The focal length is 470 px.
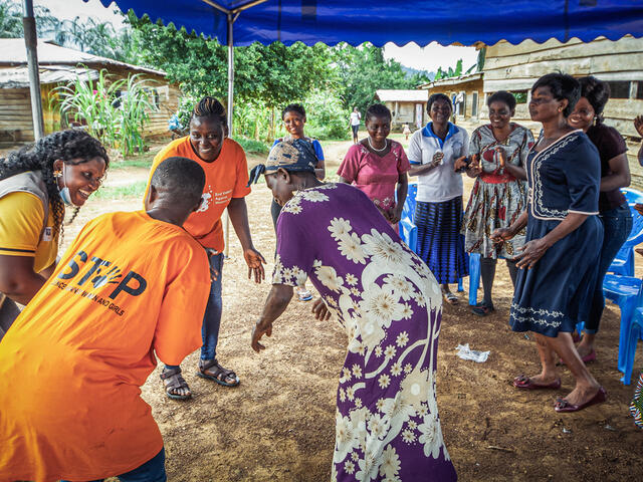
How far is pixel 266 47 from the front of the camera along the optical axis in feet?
47.5

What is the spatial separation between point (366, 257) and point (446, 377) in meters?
2.02

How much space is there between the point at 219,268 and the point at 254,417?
3.26 feet

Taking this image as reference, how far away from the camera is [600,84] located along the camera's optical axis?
3123mm

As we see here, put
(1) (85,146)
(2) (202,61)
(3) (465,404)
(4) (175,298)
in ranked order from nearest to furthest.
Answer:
1. (4) (175,298)
2. (1) (85,146)
3. (3) (465,404)
4. (2) (202,61)

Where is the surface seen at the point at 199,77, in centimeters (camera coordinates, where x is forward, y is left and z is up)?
(1370, 356, 477)

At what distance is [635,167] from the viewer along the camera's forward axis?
7320 millimetres

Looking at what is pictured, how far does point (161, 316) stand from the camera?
1.48 metres

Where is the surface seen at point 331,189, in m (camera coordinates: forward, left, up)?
(1.80, -0.04, 0.20)

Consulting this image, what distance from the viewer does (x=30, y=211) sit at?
1784 millimetres

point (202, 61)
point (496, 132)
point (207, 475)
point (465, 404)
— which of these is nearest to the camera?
point (207, 475)

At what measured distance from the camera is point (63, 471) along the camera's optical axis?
53.7 inches

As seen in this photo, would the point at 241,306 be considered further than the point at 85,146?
Yes

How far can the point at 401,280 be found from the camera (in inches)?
65.9

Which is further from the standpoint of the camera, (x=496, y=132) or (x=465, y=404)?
(x=496, y=132)

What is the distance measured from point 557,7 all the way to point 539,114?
1.98 meters

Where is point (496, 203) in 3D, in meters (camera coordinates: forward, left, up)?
(4.12, -1.54, 0.33)

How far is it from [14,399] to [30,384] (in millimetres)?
73

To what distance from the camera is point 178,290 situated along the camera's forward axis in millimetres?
1461

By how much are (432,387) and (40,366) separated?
1.30m

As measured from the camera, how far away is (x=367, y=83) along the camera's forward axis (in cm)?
4031

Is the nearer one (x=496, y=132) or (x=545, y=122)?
(x=545, y=122)

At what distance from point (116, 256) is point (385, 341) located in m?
0.94
